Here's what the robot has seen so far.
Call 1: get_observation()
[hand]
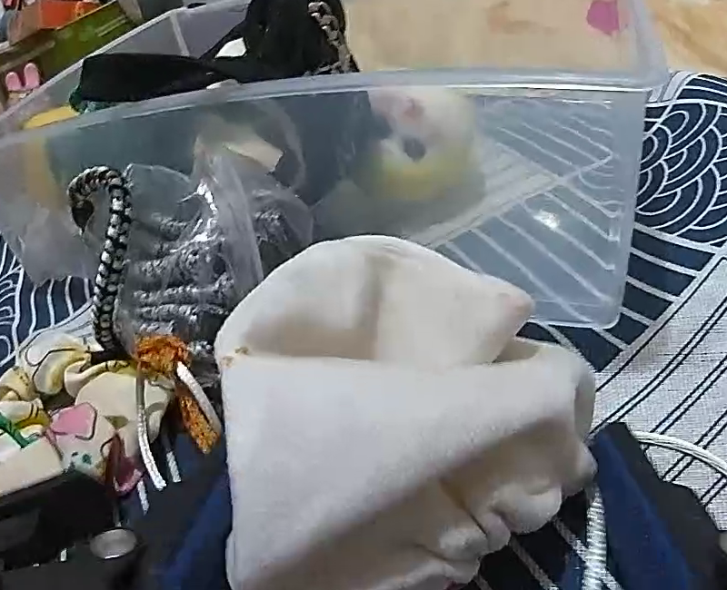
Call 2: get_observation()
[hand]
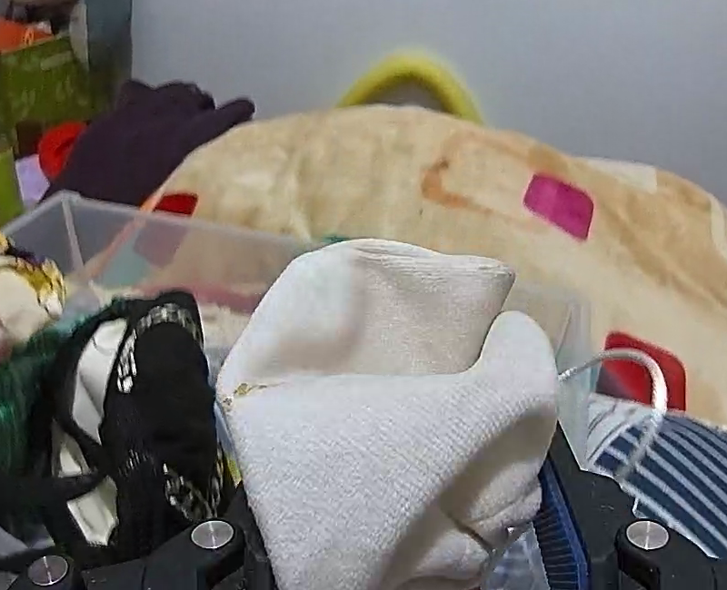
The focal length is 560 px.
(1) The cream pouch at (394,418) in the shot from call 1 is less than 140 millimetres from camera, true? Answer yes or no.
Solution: Yes.
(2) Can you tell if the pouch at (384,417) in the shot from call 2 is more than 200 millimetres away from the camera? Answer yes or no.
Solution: No.
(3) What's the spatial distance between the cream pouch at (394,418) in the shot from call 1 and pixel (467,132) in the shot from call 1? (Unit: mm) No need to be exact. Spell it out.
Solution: Sixty-one millimetres.
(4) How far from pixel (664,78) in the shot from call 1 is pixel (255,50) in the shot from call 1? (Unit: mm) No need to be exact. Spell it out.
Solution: One hundred five millimetres.
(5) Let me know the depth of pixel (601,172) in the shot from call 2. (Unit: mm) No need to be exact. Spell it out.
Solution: Six hundred eighty-one millimetres.
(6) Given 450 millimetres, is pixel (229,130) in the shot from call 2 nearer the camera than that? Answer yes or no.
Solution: No.
